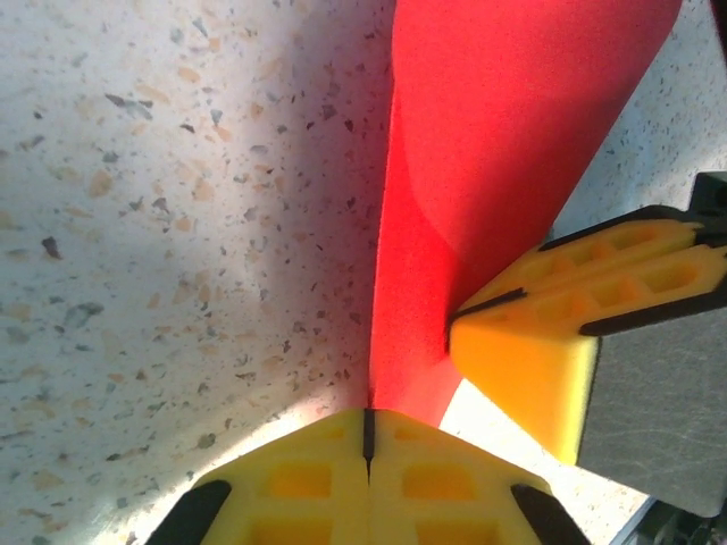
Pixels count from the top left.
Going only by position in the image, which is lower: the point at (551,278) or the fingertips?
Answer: the fingertips
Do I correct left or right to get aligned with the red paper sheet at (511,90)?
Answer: right
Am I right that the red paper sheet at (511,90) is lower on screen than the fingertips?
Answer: no
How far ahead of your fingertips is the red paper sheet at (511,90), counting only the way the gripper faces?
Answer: 5.9 centimeters
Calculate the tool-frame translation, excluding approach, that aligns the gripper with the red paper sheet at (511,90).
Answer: right: 3.7 centimeters / up: 6.3 centimeters
